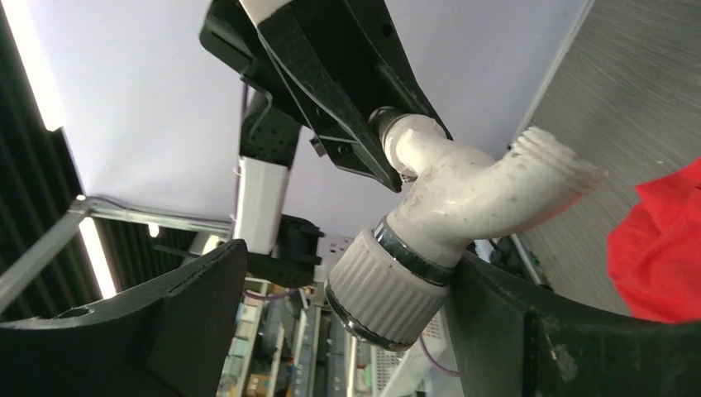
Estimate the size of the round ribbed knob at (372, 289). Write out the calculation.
Actual size ~ 3.4 cm
Edges: (337, 263), (424, 328)
Size in pixels = sqrt((424 - 337)**2 + (328 - 263)**2) = 109 px
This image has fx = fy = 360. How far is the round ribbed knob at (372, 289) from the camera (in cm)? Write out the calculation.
Distance from the camera = focal length * actual size / size in pixels = 360 * 3.4 / 109 = 11.2 cm
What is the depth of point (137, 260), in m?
3.575
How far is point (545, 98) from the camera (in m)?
0.601
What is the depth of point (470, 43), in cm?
65.1
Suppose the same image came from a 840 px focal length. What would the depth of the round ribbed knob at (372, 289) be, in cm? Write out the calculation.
Distance from the camera = focal length * actual size / size in pixels = 840 * 3.4 / 109 = 26.2 cm
